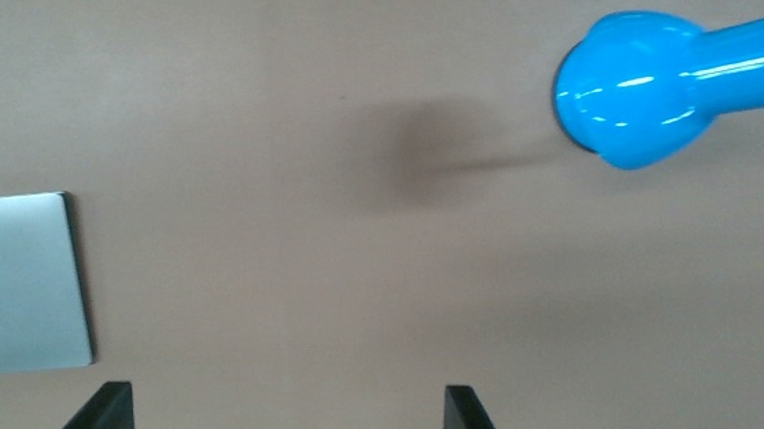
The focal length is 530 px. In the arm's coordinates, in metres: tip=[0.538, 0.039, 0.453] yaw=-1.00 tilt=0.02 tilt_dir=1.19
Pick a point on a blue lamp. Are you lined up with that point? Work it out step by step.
Blue lamp: at (641, 106)
Spot straight below the gripper: (320, 216)
Error right in the image ≈ 0.231 m
Error up in the image ≈ 0.105 m
Image right, in the arm's axes = (cos(yaw), sin(yaw)) = (cos(-1.00), sin(-1.00)) = (0.540, -0.841)
Image up, in the arm's axes = (-sin(yaw), cos(yaw)) = (0.841, 0.540)
Move = error right × image right + error up × image up = 0.231 × (0.540, -0.841) + 0.105 × (0.841, 0.540) = (0.213, -0.138) m
Target = tip + move = (0.538, 0.039) + (0.213, -0.138) = (0.751, -0.099) m
Distance to move = √(0.213² + (-0.138)²) = 0.254 m
Lined up (within 0.02 m)? 0.254 ≥ 0.02, so no
